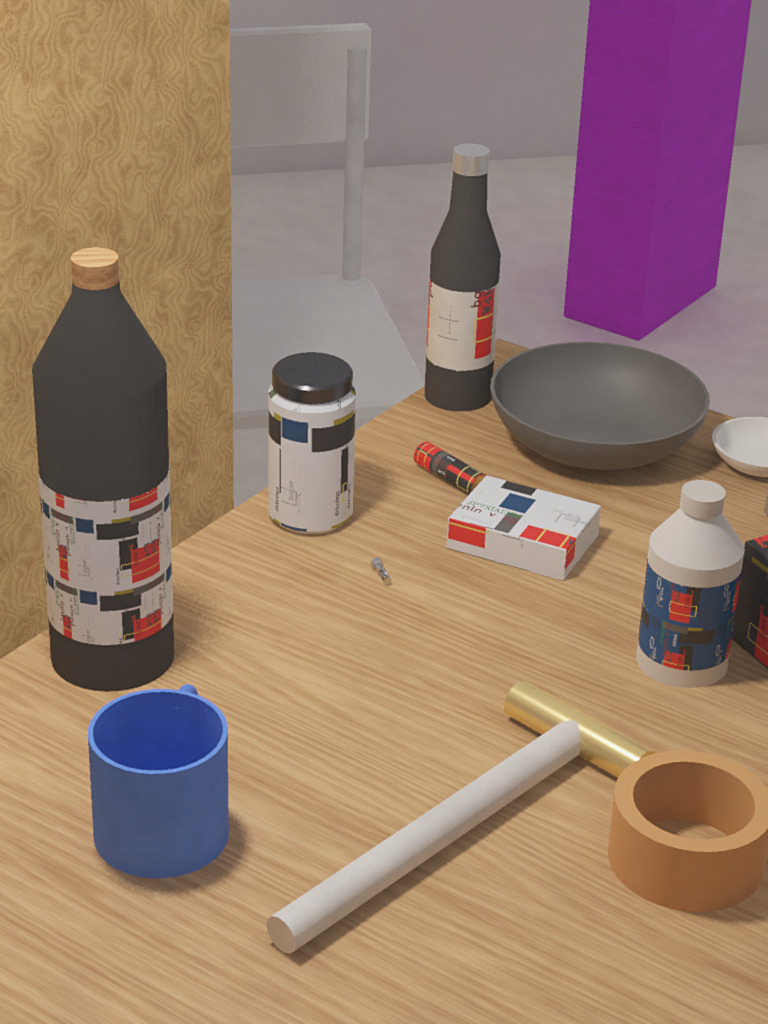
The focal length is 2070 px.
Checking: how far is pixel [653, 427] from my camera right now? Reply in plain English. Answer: The camera is 1.78 m from pixel [653, 427].
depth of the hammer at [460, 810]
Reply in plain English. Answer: Looks like 1.31 m.
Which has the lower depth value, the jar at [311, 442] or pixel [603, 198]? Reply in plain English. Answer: The jar at [311, 442] is the nearer one.
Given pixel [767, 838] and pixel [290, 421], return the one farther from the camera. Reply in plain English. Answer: My answer is pixel [290, 421].
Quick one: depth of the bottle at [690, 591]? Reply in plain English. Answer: I'd say 1.43 m.
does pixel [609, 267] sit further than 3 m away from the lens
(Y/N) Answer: Y
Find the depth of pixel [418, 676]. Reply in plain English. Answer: The camera is 1.47 m from pixel [418, 676].
